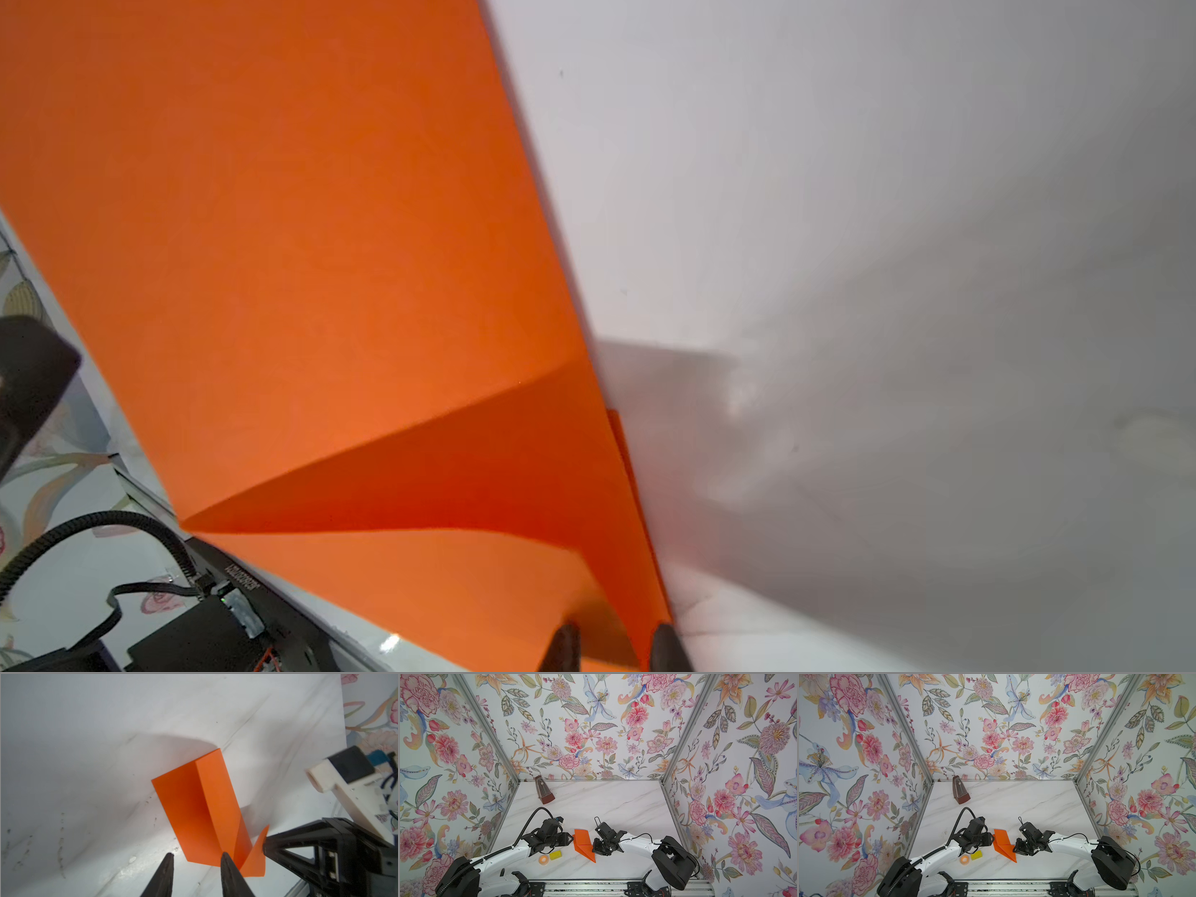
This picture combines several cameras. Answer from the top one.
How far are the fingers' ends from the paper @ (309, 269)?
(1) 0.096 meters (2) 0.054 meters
1
